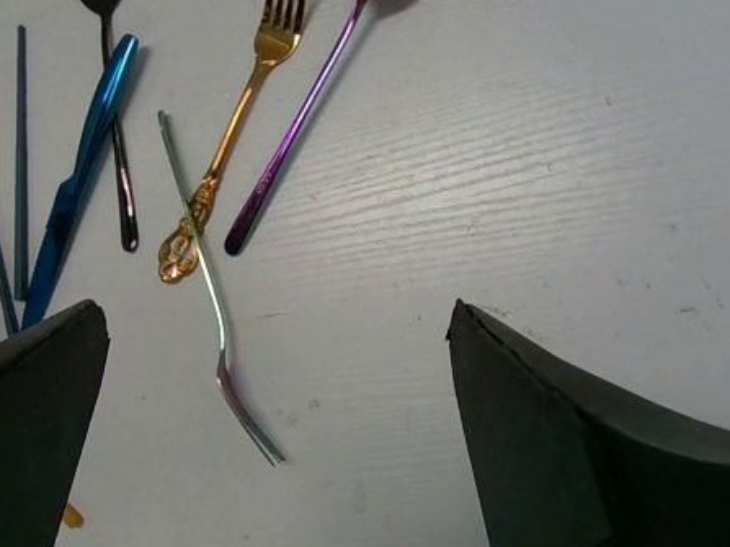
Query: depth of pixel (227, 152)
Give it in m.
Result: 0.358 meters
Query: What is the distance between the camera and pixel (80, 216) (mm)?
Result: 384 millimeters
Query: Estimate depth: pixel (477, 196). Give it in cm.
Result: 32.2 centimeters
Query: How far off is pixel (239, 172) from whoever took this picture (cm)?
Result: 35.7 centimeters
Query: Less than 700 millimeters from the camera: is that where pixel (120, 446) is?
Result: yep
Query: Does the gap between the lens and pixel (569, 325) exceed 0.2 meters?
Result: yep
